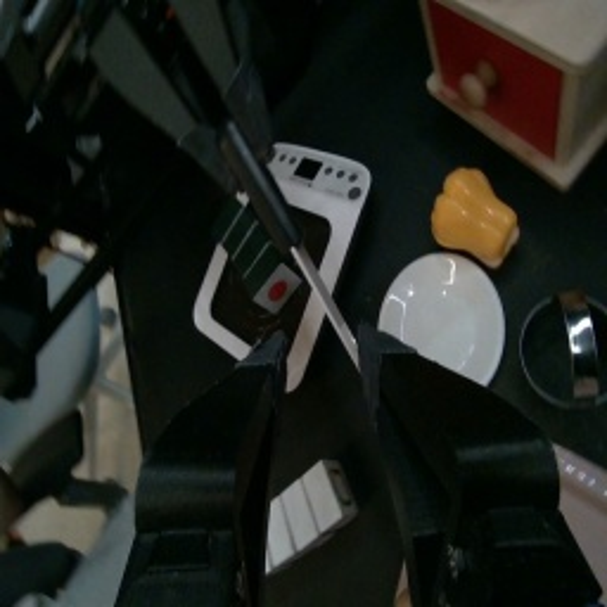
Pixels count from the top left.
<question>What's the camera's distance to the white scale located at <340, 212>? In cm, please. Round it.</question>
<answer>34 centimeters</answer>
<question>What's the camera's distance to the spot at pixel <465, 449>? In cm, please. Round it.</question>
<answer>7 centimeters</answer>
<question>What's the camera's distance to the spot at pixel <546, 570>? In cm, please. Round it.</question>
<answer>7 centimeters</answer>
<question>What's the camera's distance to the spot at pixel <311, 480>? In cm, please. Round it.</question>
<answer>29 centimeters</answer>
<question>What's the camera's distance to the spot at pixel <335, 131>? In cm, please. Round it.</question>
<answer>42 centimeters</answer>
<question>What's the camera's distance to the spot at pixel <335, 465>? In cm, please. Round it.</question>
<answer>30 centimeters</answer>
